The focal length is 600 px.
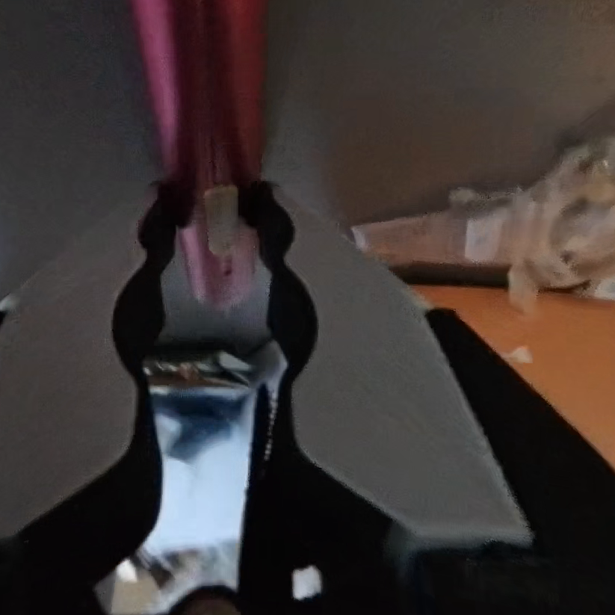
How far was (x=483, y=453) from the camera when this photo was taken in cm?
7.8

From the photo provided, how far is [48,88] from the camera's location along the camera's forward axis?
11.0cm

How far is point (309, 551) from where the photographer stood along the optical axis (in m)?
0.077

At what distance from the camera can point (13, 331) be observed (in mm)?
84

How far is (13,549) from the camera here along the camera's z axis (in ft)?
0.200

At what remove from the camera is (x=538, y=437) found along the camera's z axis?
81mm

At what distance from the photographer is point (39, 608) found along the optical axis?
0.056 metres
